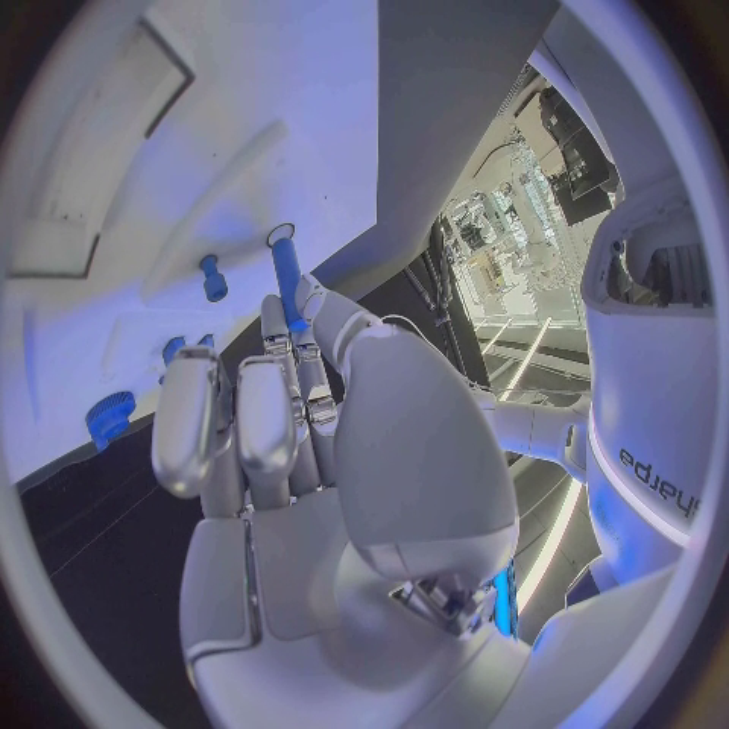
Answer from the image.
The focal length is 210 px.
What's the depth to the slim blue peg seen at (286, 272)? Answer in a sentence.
It's about 0.121 m away.
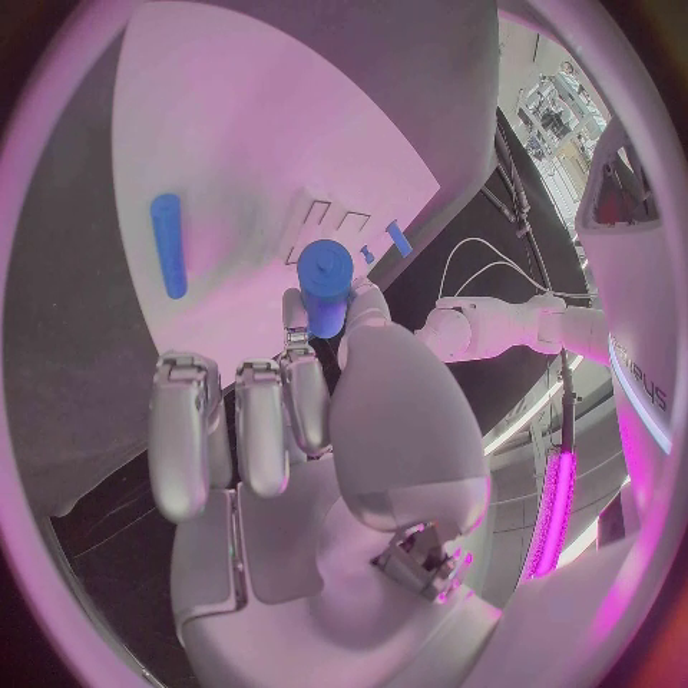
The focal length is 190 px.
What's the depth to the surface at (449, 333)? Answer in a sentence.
It's about 0.331 m away.
